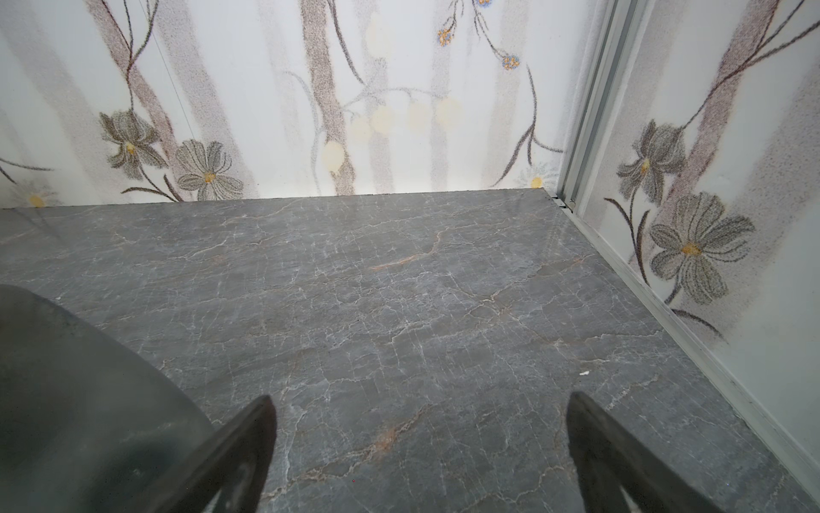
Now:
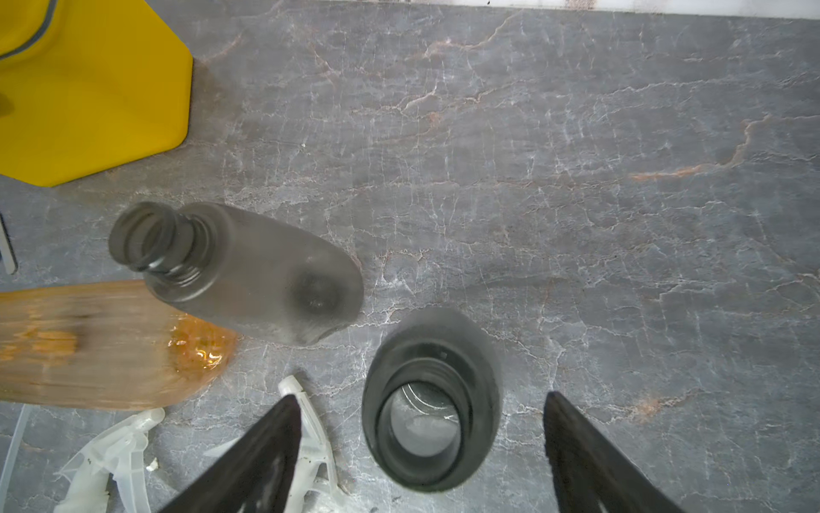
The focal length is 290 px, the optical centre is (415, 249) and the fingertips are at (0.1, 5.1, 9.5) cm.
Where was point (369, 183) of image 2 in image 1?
[126, 315]
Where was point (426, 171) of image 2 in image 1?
[196, 294]
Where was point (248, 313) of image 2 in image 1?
out of view
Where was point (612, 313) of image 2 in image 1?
[354, 363]
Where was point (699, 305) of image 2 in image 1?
[421, 338]
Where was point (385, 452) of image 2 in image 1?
out of view
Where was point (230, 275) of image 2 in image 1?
out of view
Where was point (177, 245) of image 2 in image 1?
out of view
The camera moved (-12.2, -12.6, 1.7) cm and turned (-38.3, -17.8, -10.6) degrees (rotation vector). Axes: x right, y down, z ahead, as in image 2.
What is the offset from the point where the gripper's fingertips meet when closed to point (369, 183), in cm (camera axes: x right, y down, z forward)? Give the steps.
Same point in image 1: (126, 315)
Lens distortion: small
Corrected for the turn = (126, 315) rotated by (38.3, 17.8, 10.6) degrees = (255, 74)
Parallax in x = 255 - 369 = -114 px
Pixels from centre = 255 - 415 = -160 px
Depth = (focal length · move right - pixels from centre · move ahead) / parallax = (290 · (-12.2) - (-160) · 1.7) / (-114) = (-3538 - (-272)) / (-114) = -3266 / (-114) = 28.6 cm
Right of the camera ≈ -4.6 cm
Down from the camera ≈ -6.1 cm
Offset = (right, down, depth) - fingertips = (-4.6, -6.1, 28.6) - (0.1, 5.1, 9.5) = (-4.7, -11.2, 19.1) cm
Would the fingertips close on that exact spot? no
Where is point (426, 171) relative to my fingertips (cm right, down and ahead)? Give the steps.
Same point in image 1: (196, 294)
Lens distortion: small
Corrected for the turn = (196, 294) rotated by (38.3, 17.8, 10.6) degrees = (306, 59)
Parallax in x = 306 - 426 = -120 px
Pixels from centre = 306 - 415 = -109 px
Depth = (focal length · move right - pixels from centre · move ahead) / parallax = (290 · (-12.2) - (-109) · 1.7) / (-120) = (-3538 - (-185.3)) / (-120) = -3352.7 / (-120) = 27.9 cm
Right of the camera ≈ 1.0 cm
Down from the camera ≈ -7.1 cm
Offset = (right, down, depth) - fingertips = (1.0, -7.1, 27.9) - (0.1, 5.1, 9.5) = (0.9, -12.2, 18.4) cm
Would the fingertips close on that exact spot? no
